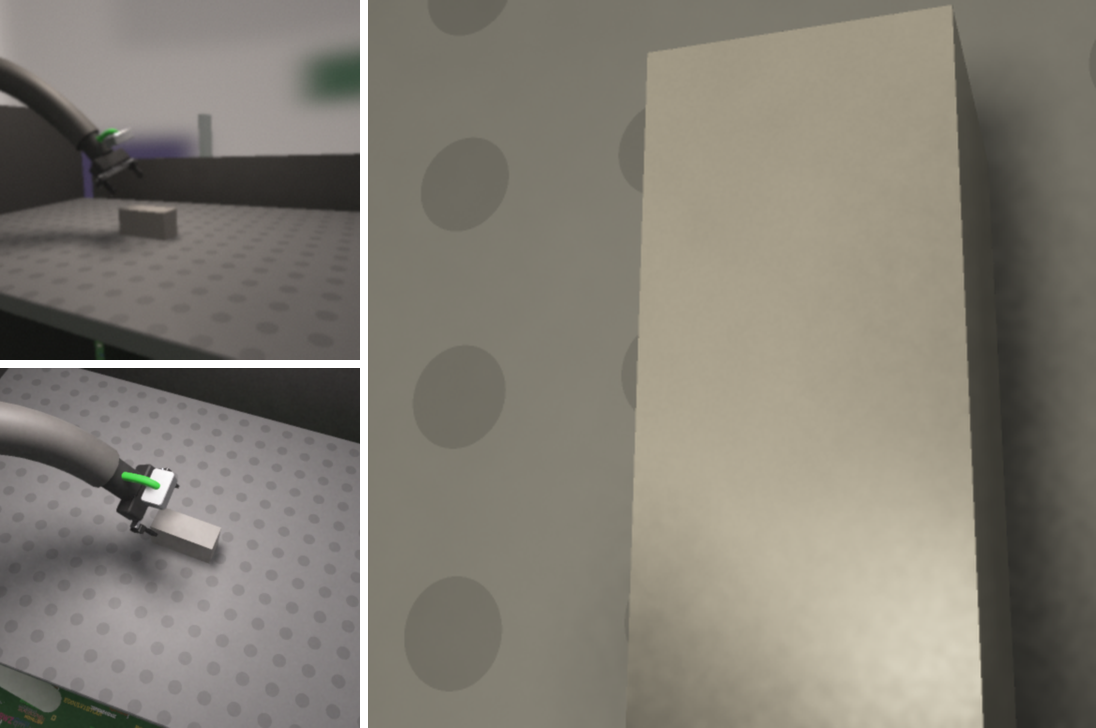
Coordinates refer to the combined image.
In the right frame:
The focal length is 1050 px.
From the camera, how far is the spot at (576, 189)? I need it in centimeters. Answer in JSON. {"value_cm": 26.9}
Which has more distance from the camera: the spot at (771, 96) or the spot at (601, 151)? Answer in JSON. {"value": "spot at (601, 151)"}
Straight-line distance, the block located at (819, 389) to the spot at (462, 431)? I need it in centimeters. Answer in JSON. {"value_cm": 12.6}
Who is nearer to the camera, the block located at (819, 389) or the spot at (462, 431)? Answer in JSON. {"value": "block located at (819, 389)"}
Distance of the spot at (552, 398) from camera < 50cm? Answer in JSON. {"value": true}
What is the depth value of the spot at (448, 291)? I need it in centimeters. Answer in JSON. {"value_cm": 27.4}
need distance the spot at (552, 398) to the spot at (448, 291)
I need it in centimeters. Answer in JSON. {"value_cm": 4.3}
